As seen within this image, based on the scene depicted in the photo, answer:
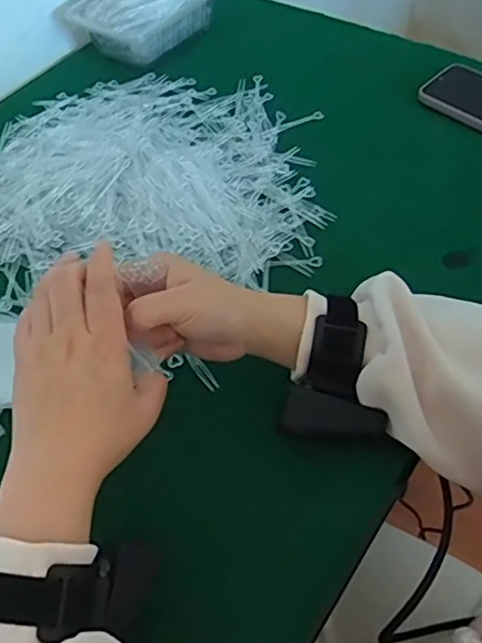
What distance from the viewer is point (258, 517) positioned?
0.515 meters

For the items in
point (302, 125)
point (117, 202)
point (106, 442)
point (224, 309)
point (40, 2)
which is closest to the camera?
point (106, 442)

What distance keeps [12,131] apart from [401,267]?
481mm

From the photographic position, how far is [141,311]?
1.243 ft

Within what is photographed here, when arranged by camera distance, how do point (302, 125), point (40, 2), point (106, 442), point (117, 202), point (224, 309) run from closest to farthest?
point (106, 442) < point (224, 309) < point (117, 202) < point (302, 125) < point (40, 2)

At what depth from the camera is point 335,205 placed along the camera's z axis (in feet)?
2.362

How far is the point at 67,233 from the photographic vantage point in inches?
21.77

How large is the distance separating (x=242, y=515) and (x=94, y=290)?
10.00 inches

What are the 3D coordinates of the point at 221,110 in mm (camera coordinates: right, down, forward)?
(-22, -237, 660)

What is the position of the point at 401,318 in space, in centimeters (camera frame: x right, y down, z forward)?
(10.8, -0.2, 39.8)

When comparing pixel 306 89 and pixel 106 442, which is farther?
pixel 306 89

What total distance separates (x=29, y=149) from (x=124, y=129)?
10.3cm

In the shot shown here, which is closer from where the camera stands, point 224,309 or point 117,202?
point 224,309

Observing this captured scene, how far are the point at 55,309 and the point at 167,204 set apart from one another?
219 millimetres

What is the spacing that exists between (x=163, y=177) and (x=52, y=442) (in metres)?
0.307

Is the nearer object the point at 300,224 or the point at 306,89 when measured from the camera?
the point at 300,224

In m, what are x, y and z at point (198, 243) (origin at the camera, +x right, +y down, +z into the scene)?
(-0.037, -0.069, 0.527)

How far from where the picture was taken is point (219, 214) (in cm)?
54.2

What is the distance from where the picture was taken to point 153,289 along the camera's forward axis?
1.293 feet

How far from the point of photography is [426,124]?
622 mm

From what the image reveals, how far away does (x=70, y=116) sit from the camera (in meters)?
0.659

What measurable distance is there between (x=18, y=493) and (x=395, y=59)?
1.904ft

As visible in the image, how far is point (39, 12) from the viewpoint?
71.0 cm
